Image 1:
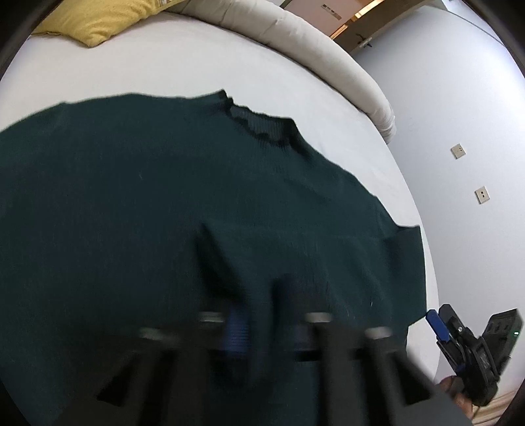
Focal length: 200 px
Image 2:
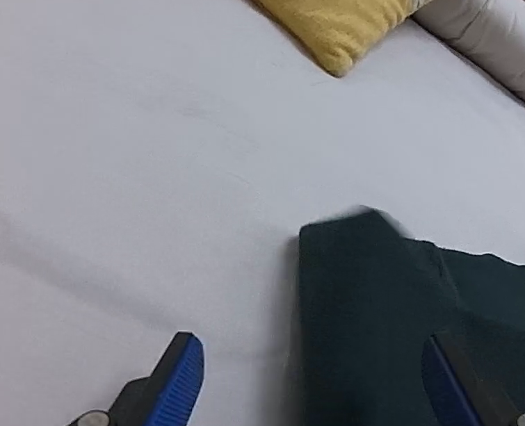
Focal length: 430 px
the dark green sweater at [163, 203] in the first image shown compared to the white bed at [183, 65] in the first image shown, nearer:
dark green sweater
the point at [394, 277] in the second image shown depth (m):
0.188
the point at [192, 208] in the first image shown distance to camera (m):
0.124
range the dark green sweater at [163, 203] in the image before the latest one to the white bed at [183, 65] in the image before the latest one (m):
0.220
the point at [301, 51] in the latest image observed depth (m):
0.364
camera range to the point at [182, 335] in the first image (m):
0.065
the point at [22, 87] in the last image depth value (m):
0.205
